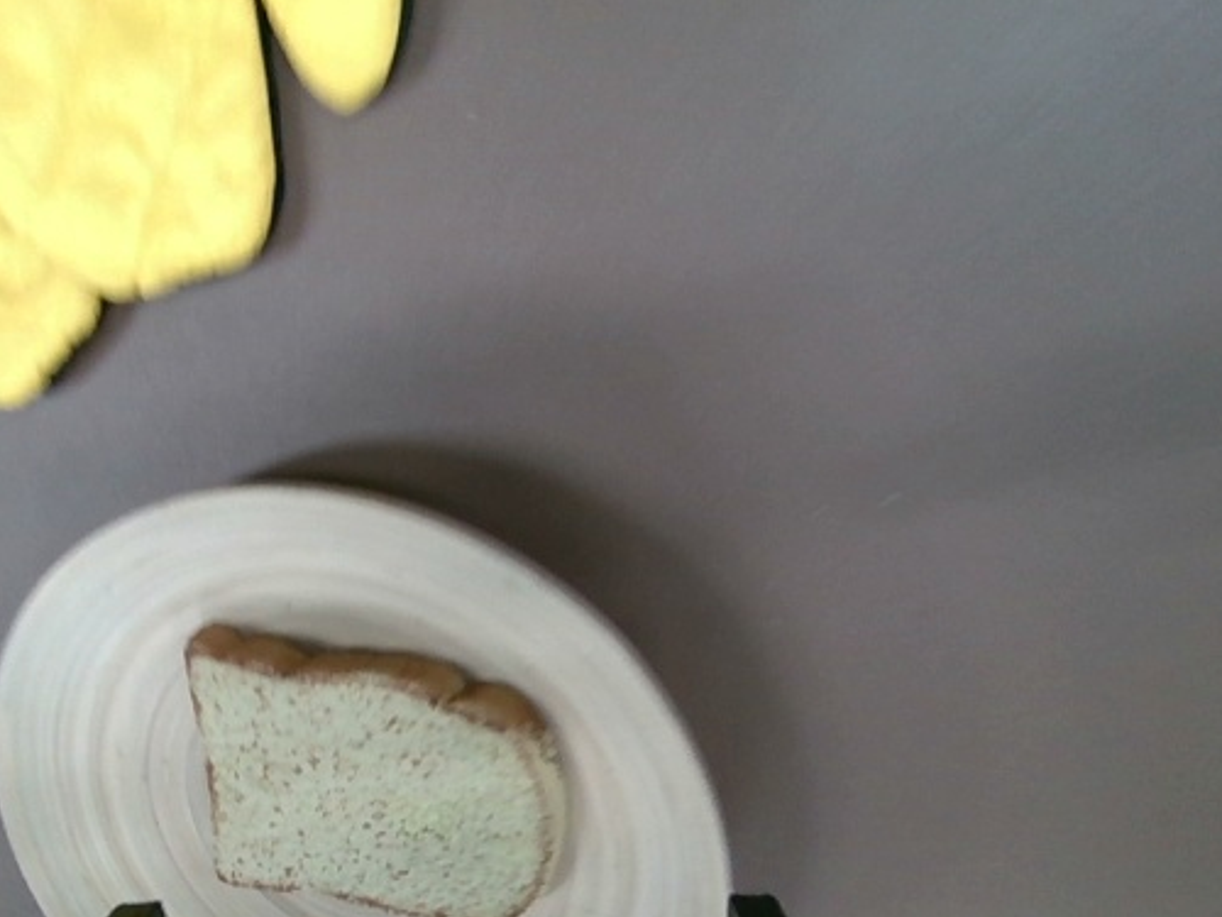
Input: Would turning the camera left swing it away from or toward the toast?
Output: toward
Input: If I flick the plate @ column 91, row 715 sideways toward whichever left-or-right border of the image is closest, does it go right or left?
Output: left
